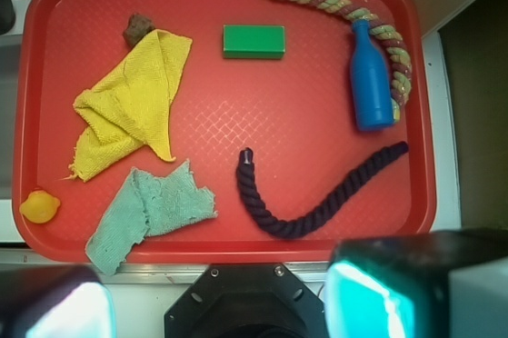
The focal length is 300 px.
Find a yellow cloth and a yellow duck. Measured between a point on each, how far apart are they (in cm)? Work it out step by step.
Yellow cloth: at (128, 103), depth ≈ 29.2 cm
Yellow duck: at (39, 206), depth ≈ 27.8 cm
Gap in the image plane ≈ 13.0 cm
Depth gap = 29.2 - 27.8 = 1.4 cm
Distance = √(gap in the image plane² + depth gap²) = √(13.0² + 1.4²) = 13.1 cm
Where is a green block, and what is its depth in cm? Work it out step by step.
Location: (254, 40)
Edges: (223, 42), (285, 42)
Size in the image = 285 - 223 = 62 px
Physical size ≈ 6.4 cm
Distance from the camera = focal length × physical size / size in the image = 300 × 6.4 / 62 = 31.0 cm
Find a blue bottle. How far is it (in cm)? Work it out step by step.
Location: (370, 79)
Edges: (350, 77), (388, 72)
Size in the image = √((388 - 350)² + (77 - 72)²) = 38 px
Physical size ≈ 3.6 cm
Distance from the camera = focal length × physical size / size in the image = 300 × 3.6 / 38 = 28.4 cm
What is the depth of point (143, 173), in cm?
29.1
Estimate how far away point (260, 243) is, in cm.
29.1
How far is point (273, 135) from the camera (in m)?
0.304
